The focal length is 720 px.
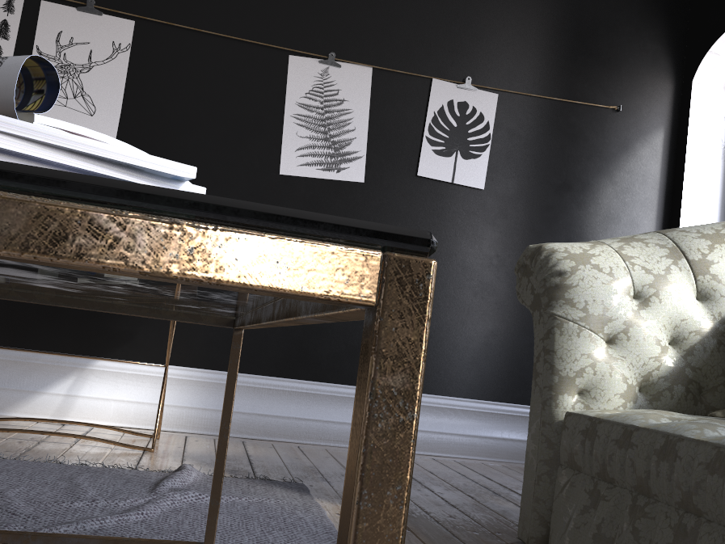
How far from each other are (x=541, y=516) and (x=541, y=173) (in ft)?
8.43

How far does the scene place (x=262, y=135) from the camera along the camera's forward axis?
12.7 feet

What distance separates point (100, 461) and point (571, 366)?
5.62ft

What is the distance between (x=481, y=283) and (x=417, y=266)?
3.82 meters

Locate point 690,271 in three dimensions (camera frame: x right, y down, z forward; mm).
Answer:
(1037, -2, 2253)

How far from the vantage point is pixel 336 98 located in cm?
397

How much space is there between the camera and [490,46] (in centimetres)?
420

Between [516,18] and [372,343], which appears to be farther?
[516,18]

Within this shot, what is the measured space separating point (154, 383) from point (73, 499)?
1.65 metres

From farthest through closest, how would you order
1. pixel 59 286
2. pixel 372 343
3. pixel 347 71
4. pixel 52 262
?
pixel 347 71
pixel 59 286
pixel 372 343
pixel 52 262

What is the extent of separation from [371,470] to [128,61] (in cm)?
384

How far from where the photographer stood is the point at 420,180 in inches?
159

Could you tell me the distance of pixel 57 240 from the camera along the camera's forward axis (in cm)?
27

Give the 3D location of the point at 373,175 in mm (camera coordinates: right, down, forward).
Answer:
(63, -536, 3984)

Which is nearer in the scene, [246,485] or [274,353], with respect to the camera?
[246,485]

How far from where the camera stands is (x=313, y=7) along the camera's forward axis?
3.99 metres

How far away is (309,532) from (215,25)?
112 inches

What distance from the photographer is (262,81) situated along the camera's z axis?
3891 mm

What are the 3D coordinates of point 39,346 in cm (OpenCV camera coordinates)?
(-159, 37, 354)

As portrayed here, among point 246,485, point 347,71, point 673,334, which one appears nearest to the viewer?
point 673,334

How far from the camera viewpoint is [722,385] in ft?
7.09

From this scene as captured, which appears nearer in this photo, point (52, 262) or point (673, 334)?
point (52, 262)

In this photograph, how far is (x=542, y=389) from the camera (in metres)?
2.11
